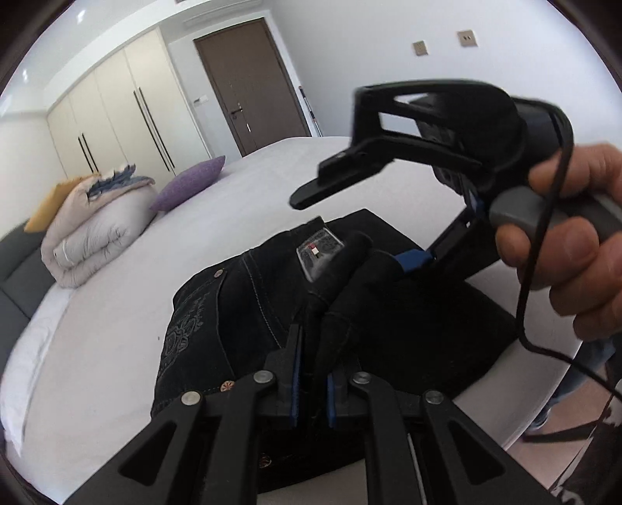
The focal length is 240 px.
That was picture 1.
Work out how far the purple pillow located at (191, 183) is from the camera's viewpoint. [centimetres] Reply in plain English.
I'd estimate 95.3 cm.
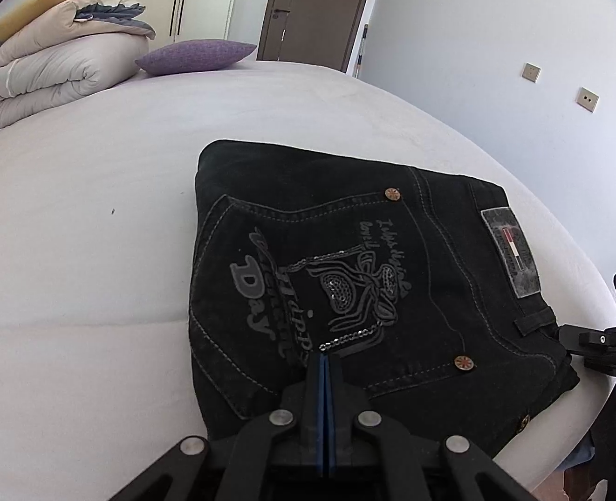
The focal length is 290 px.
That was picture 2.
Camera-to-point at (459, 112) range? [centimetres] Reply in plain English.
It's roughly 147.0 cm from the lens.
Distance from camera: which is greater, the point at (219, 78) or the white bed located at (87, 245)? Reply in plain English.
I'd go with the point at (219, 78).
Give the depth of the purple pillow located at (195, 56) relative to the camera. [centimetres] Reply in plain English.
Depth: 77.2 cm.
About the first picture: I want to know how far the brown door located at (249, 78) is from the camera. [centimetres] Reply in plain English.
Its depth is about 223.3 cm.
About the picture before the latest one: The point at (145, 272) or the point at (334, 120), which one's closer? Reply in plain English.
It's the point at (145, 272).
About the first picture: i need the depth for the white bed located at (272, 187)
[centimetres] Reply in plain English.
Somewhere near 59.6 cm.
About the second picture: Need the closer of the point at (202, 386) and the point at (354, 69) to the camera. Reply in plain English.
The point at (202, 386) is nearer the lens.
